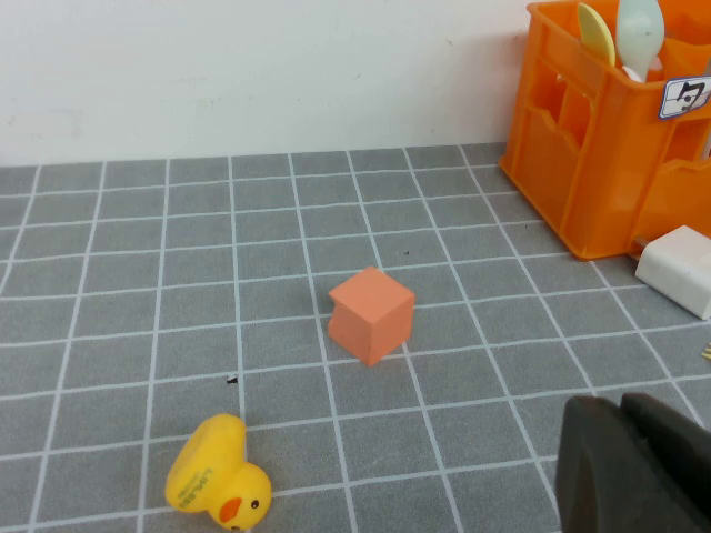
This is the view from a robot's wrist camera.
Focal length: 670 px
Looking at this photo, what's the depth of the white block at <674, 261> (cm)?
43.5 cm
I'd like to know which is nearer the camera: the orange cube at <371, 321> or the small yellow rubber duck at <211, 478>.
The small yellow rubber duck
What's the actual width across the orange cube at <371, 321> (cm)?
5.6 cm
